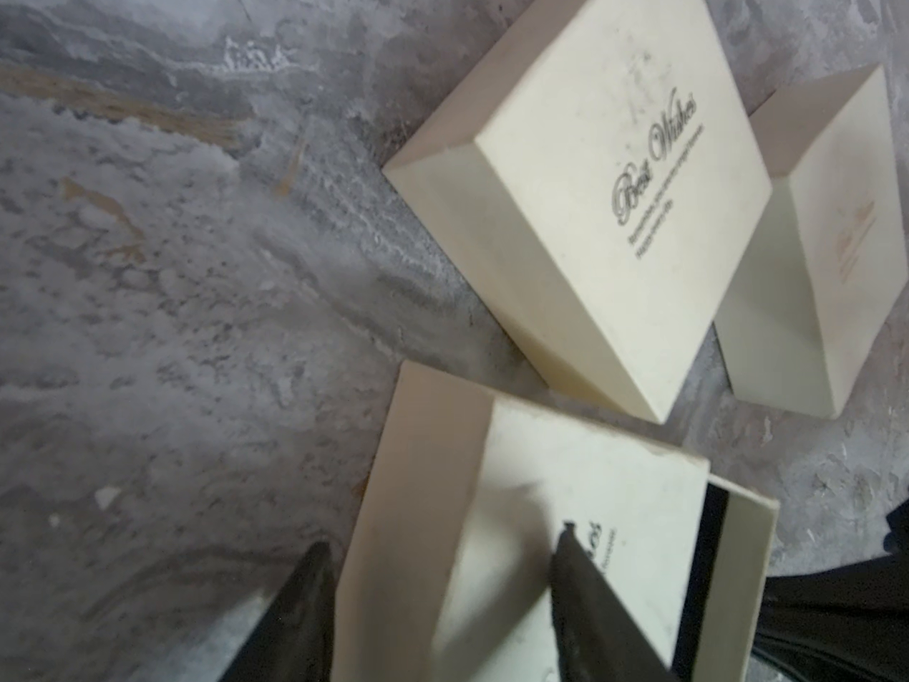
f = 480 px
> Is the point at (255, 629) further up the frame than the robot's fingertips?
no
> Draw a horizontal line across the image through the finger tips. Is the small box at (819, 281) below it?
no
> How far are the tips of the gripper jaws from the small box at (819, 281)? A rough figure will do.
approximately 0.15m
